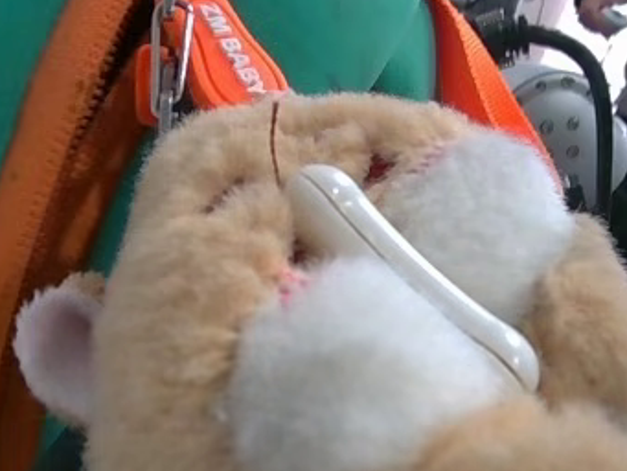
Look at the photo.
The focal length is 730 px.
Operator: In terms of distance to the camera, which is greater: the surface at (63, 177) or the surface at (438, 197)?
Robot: the surface at (63, 177)
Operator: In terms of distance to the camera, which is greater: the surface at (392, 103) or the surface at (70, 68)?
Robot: the surface at (70, 68)
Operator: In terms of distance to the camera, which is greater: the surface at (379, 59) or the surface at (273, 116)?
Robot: the surface at (379, 59)
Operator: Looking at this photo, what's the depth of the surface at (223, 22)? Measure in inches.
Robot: 4.2 inches
